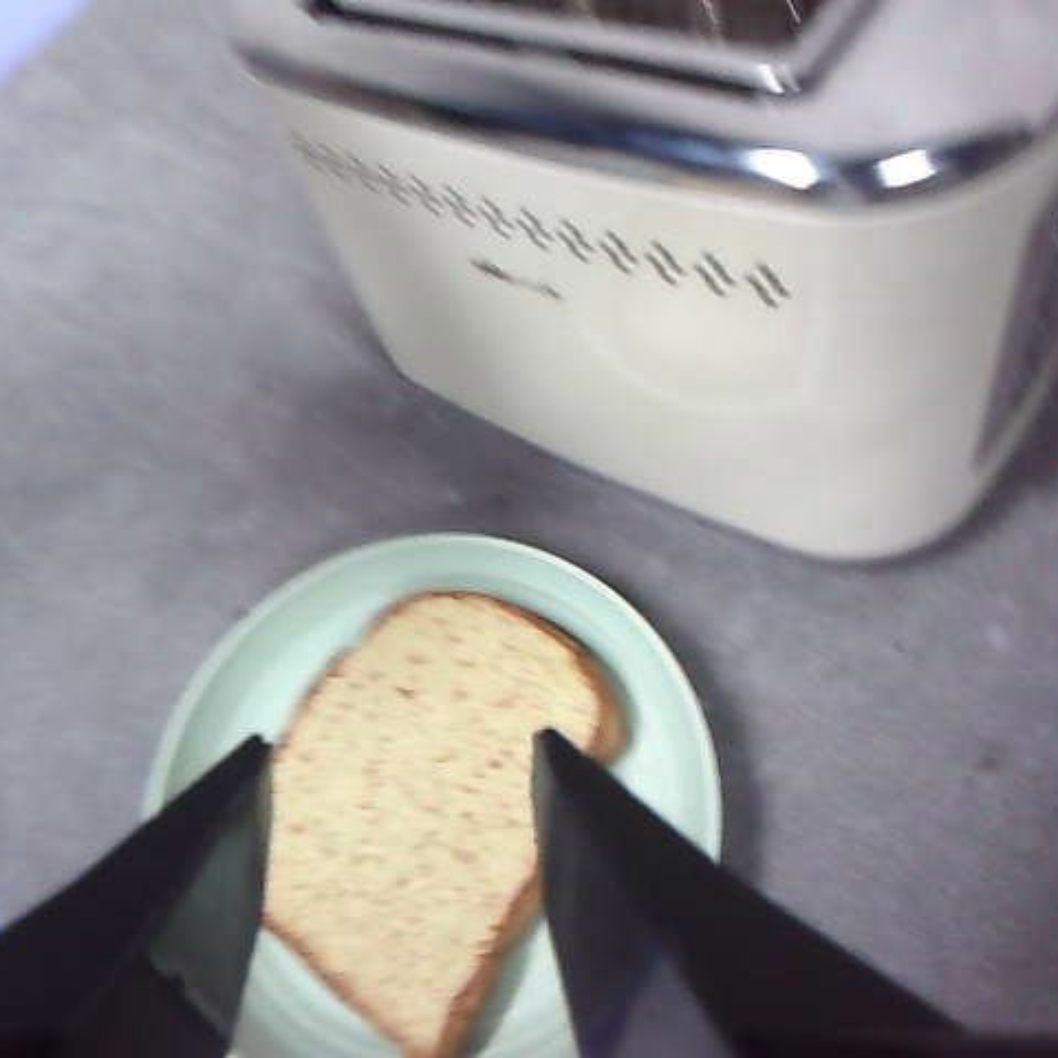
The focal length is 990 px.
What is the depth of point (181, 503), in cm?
46.8
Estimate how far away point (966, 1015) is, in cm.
27.4
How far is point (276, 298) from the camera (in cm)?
52.0
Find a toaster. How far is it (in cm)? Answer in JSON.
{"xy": [748, 254], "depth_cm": 23.7}
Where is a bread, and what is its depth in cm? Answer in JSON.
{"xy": [402, 876], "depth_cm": 33.0}
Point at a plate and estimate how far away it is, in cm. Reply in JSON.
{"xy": [254, 677], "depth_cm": 39.6}
